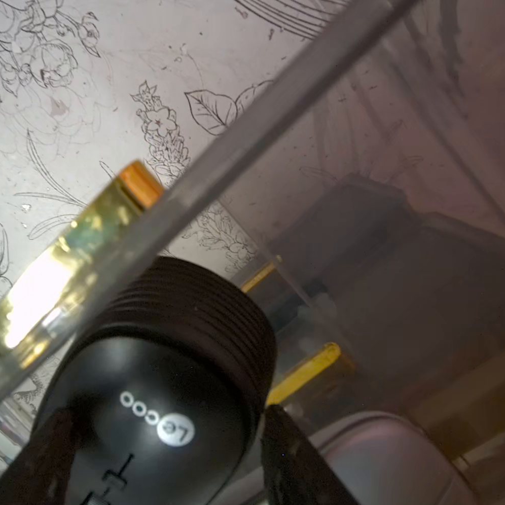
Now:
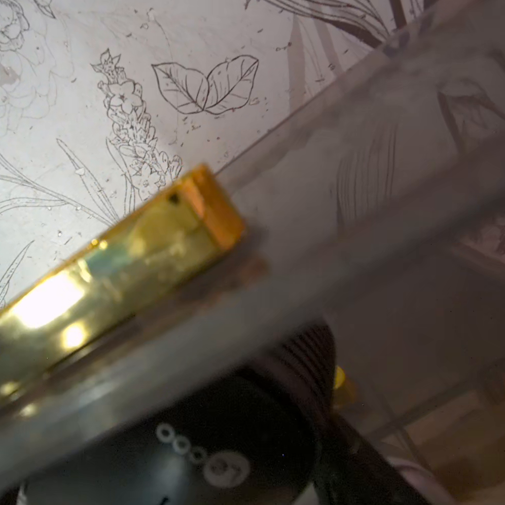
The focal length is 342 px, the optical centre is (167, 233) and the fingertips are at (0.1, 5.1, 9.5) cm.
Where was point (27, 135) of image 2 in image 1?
[74, 158]
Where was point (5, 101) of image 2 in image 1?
[55, 129]
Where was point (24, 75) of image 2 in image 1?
[72, 106]
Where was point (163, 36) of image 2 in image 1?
[195, 67]
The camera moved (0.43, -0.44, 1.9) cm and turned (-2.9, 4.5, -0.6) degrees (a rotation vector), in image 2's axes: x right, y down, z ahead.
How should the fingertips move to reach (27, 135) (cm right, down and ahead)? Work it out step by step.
Same point in image 1: (74, 158)
Lens distortion: small
Corrected for the turn = (74, 158) rotated by (2.9, -4.5, 0.6) degrees = (44, 136)
Parallax in x = 44 - 27 = 17 px
Pixels from centre = 44 - 167 = -123 px
Depth = (focal length × move right - pixels from centre × move ahead) / parallax = (342 × 0.43 - (-123) × 1.9) / 17 = (147.06 - (-233.7)) / 17 = 380.76 / 17 = 22.4 cm
Right of the camera ≈ -9.2 cm
Down from the camera ≈ -6.0 cm
From the fingertips = (right, down, depth) - fingertips = (-9.2, -6.0, 22.4) - (0.1, 5.1, 9.5) = (-9.3, -11.1, 12.9) cm
Between the fingers? no
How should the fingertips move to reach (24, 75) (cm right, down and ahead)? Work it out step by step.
Same point in image 1: (72, 106)
Lens distortion: small
Corrected for the turn = (72, 106) rotated by (2.9, -4.5, 0.6) degrees = (42, 81)
Parallax in x = 42 - 24 = 18 px
Pixels from centre = 42 - 167 = -125 px
Depth = (focal length × move right - pixels from centre × move ahead) / parallax = (342 × 0.43 - (-125) × 1.9) / 18 = (147.06 - (-237.5)) / 18 = 384.56 / 18 = 21.4 cm
Right of the camera ≈ -9.0 cm
Down from the camera ≈ -9.2 cm
From the fingertips = (right, down, depth) - fingertips = (-9.0, -9.2, 21.4) - (0.1, 5.1, 9.5) = (-9.1, -14.3, 11.9) cm
Between the fingers? no
